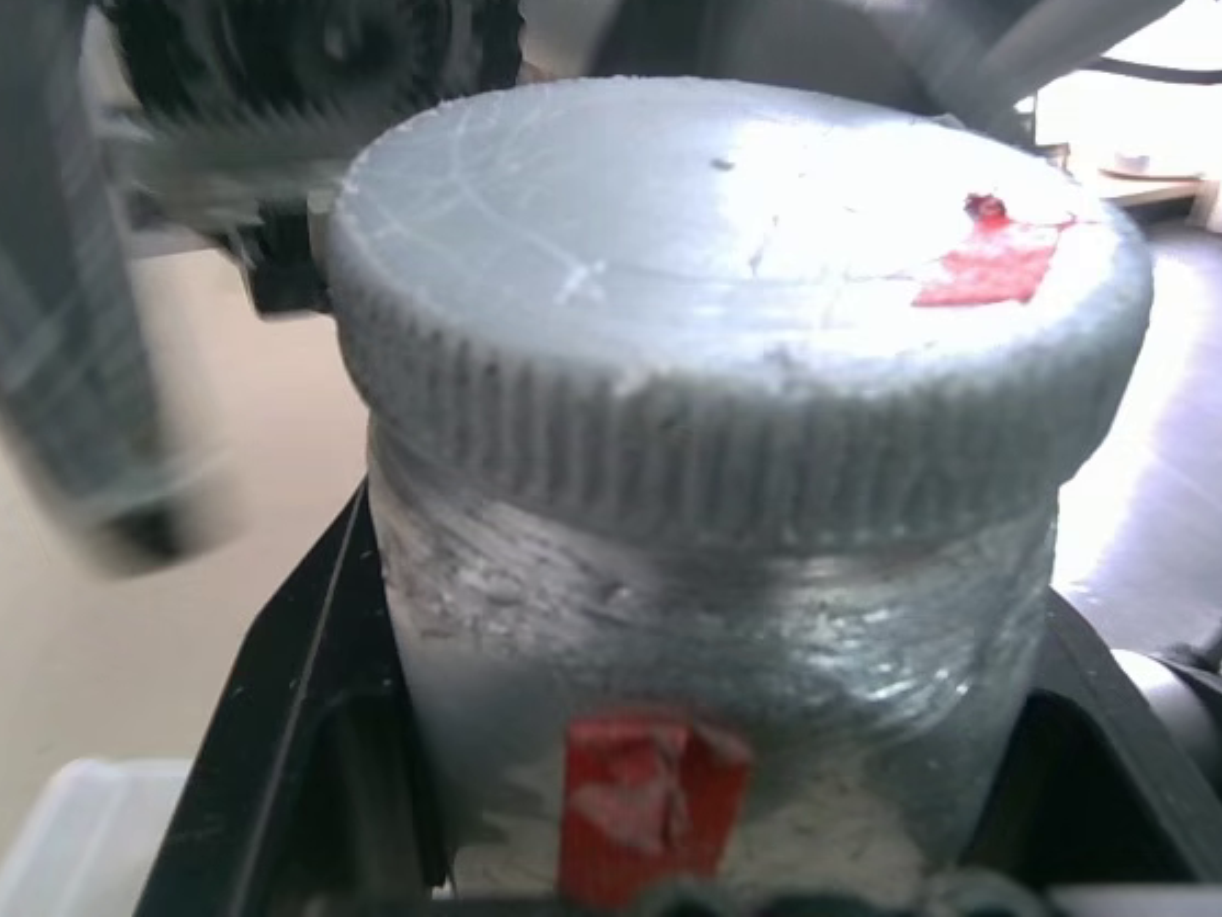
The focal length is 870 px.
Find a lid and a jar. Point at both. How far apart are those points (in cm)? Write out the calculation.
Lid: pixel (911, 391), depth ≈ 4.9 cm
Jar: pixel (736, 369), depth ≈ 5.0 cm
Gap across the image ≈ 1.0 cm
Depth gap = 5.0 - 4.9 = 0.1 cm
Total distance = √(gap across the image² + depth gap²) = √(1.0² + 0.1²) = 1.0 cm
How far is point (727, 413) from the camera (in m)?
0.049
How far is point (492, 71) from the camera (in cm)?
10.3
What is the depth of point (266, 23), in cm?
9.1
